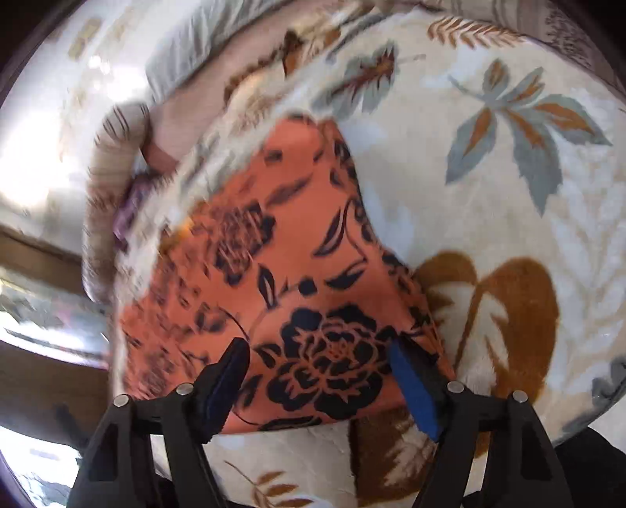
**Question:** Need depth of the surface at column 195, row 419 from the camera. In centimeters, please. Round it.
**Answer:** The camera is 6 centimeters from the surface at column 195, row 419.

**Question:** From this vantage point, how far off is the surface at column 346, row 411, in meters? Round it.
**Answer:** Roughly 0.11 meters.

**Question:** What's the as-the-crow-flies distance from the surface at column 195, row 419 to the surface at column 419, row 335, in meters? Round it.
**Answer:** About 0.10 meters apart.

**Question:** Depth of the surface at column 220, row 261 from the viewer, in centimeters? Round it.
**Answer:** About 21 centimeters from the camera.

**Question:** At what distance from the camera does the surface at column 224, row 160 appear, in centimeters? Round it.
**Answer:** Depth: 34 centimeters.

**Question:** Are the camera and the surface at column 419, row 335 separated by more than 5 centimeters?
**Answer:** Yes.

